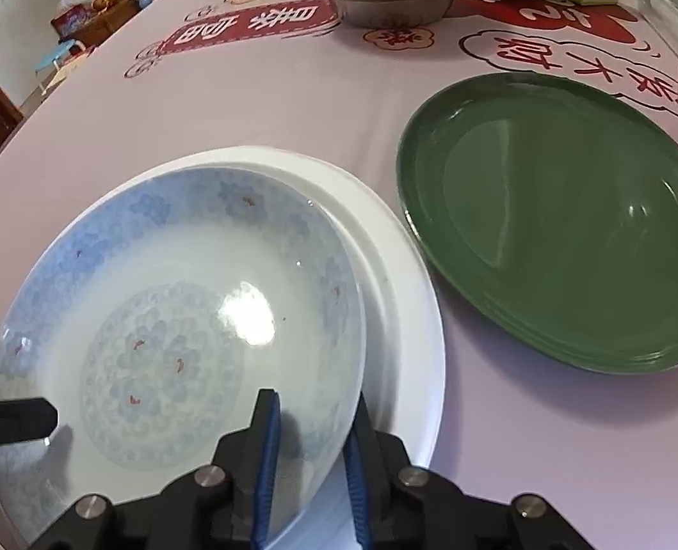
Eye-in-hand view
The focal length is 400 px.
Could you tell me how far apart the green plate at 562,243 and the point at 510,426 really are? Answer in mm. Approx. 79 mm
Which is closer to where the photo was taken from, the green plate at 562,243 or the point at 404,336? The point at 404,336
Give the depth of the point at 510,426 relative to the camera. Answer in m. Approx. 0.123 m
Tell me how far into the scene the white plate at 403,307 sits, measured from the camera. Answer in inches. Approx. 5.2 in
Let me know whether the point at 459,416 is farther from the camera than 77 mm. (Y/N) Y
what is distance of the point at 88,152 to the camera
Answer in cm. Approx. 26.5 cm
